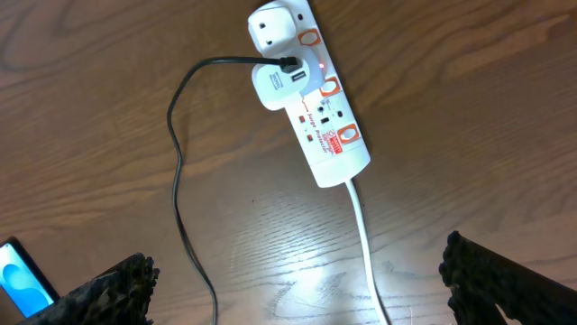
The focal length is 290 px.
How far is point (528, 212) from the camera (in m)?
0.319
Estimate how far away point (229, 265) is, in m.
0.398
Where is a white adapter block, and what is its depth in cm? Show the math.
Location: (283, 27)
Edge pixels: (268, 108), (338, 79)
Apparent span = √((338 − 268)² + (108 − 79)²) = 76 px
True span ≈ 8.2 cm
Depth = focal length × true span / apparent span = 290 × 8.2 / 76 = 31.3 cm
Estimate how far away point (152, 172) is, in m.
0.392
